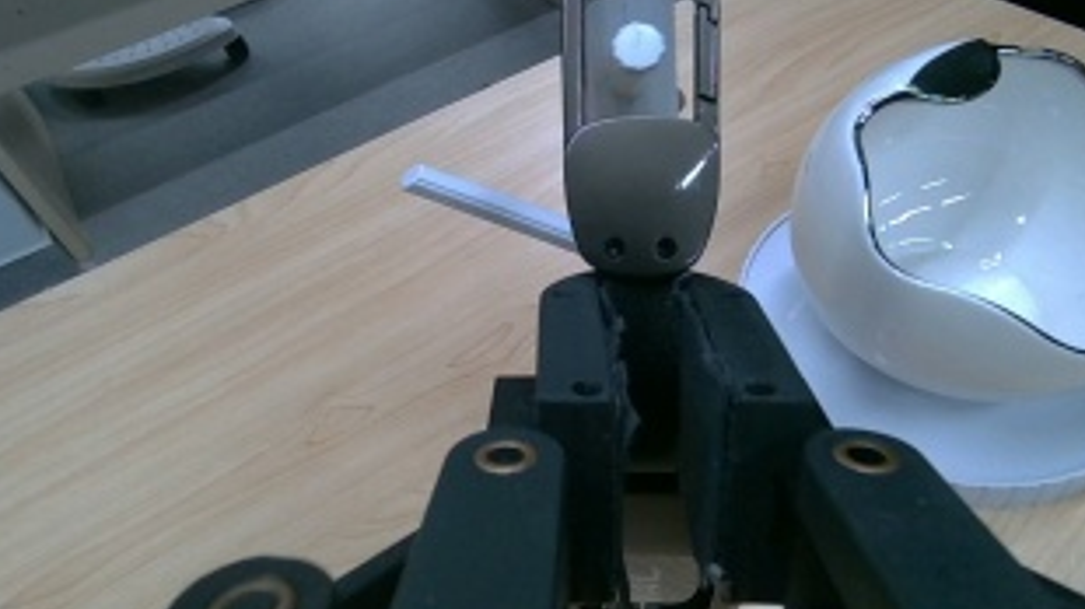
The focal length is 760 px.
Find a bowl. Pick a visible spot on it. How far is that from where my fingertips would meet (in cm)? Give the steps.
Where the fingertips would meet: at (628, 344), depth ≈ 11.4 cm
Bowl: at (999, 201), depth ≈ 31.7 cm
Ahead = object depth − fingertip depth = 31.7 − 11.4 = 20.3 cm
Right of the fingertips ≈ 17.3 cm
Down from the fingertips ≈ -4.7 cm
Total distance = √(ahead² + right² + down²) = √(20.3² + 17.3² + (-4.7)²) = 27.1 cm
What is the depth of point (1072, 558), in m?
0.260
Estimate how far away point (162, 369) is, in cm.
36.5
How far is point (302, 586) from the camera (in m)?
0.059
